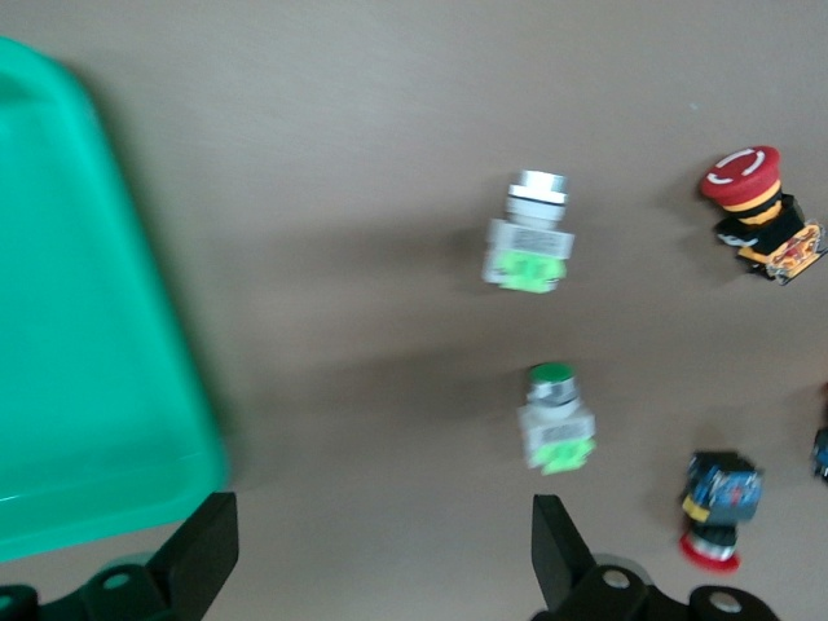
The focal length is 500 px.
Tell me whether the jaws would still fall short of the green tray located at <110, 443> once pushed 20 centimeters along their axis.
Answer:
No.
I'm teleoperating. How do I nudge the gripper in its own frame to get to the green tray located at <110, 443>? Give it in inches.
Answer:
Left by 7.3 inches, down by 1.2 inches, forward by 5.8 inches.
